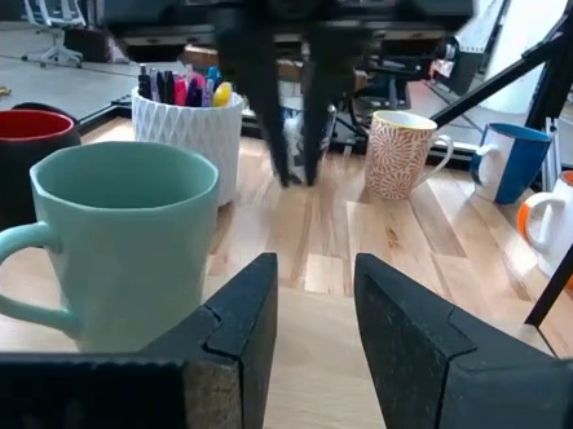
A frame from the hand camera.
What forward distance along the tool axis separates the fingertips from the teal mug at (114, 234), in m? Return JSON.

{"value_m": 0.061}

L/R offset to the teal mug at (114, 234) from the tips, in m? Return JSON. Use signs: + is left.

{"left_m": 0.080}

